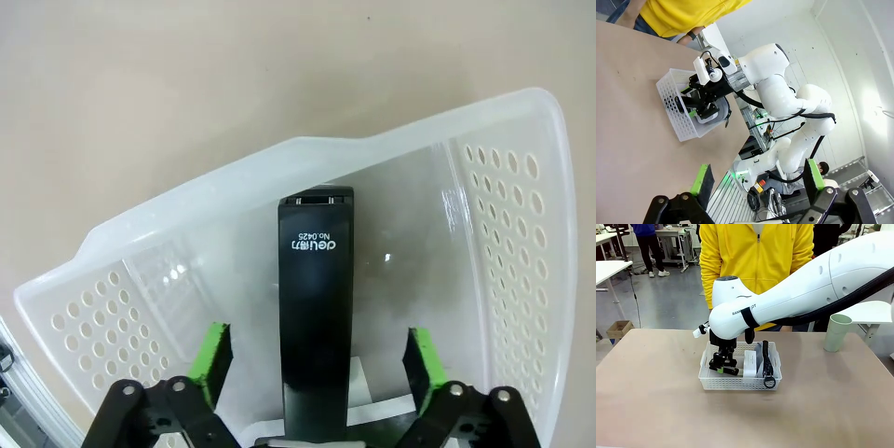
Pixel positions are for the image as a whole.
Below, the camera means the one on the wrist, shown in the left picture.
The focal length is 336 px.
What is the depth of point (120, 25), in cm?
14.2
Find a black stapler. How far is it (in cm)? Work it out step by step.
Pixel: (316, 309)
Endpoints: (279, 313), (353, 313)
Size in the image = 353 - 279 = 74 px
Actual size ≈ 2.7 cm
Distance from the camera = focal length × actual size / size in the image = 336 × 2.7 / 74 = 12.3 cm
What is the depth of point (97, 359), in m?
0.14
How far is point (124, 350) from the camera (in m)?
0.16
